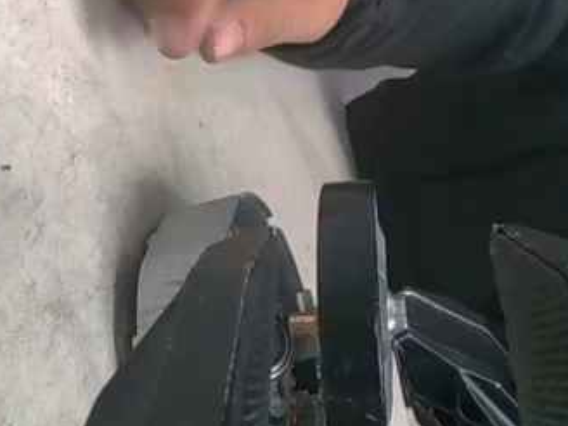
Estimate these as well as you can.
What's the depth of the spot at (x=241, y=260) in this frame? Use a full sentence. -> The camera sees the spot at (x=241, y=260) at a depth of 8.9 cm.
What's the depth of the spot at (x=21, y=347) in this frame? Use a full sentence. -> The camera sees the spot at (x=21, y=347) at a depth of 14.2 cm.
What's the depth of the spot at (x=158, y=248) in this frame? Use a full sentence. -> The camera sees the spot at (x=158, y=248) at a depth of 18.7 cm.
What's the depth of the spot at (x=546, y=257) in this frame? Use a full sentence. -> The camera sees the spot at (x=546, y=257) at a depth of 8.5 cm.
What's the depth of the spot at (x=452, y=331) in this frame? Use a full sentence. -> The camera sees the spot at (x=452, y=331) at a depth of 21.2 cm.
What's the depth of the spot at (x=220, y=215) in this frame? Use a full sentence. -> The camera sees the spot at (x=220, y=215) at a depth of 19.5 cm.
